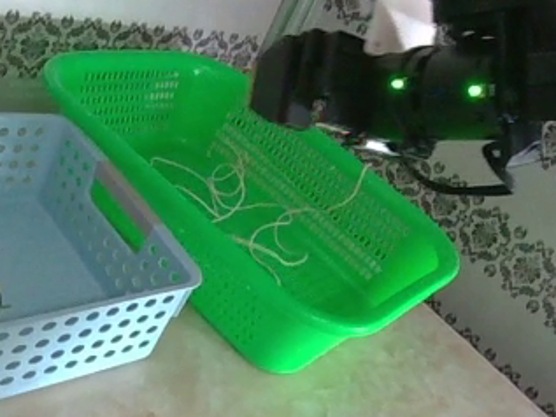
The distance from the camera to the surface at (418, 284) is 57.3 cm.
Between the surface at (293, 325) and the surface at (104, 225), the distance is 16.9 cm.
Checking the surface at (121, 28) against the surface at (293, 325), the farther from the camera turns out to be the surface at (121, 28).
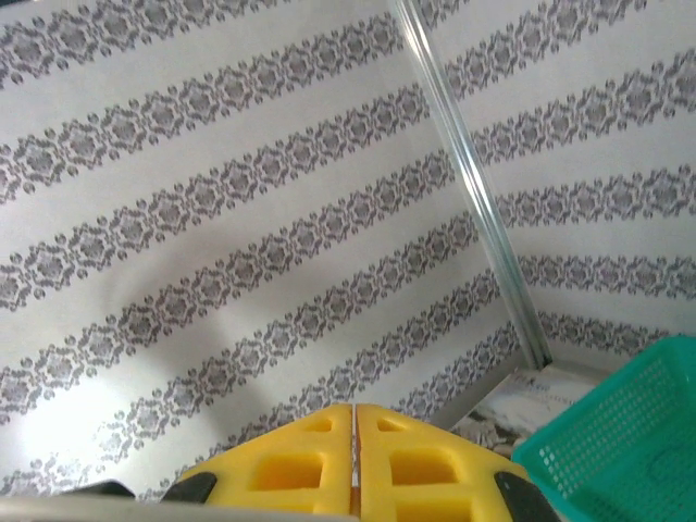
The distance from the camera to the surface at (264, 289) is 72.2 cm.
Between the surface at (628, 157) and the surface at (264, 289), the distance is 58.3 cm.
Checking the surface at (628, 157) against the surface at (470, 248), the farther from the camera turns out to be the surface at (470, 248).
